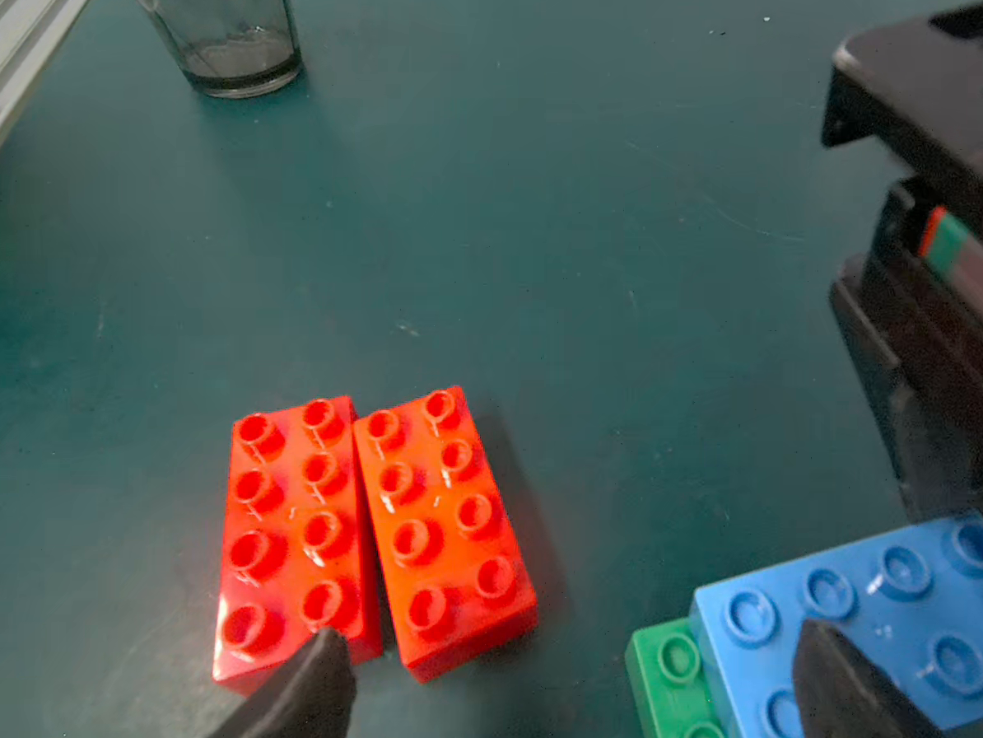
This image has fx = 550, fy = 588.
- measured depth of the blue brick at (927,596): 118 mm
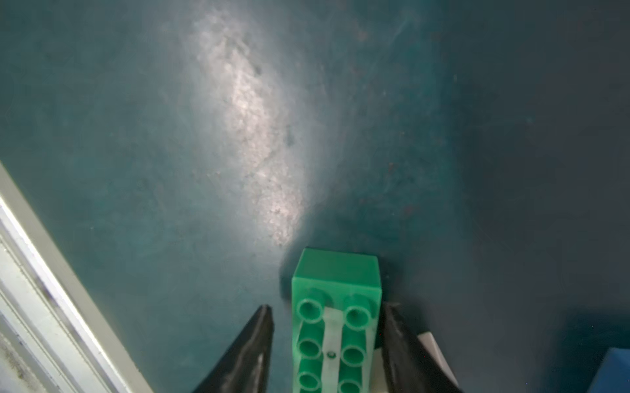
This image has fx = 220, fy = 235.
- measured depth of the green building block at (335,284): 81 mm
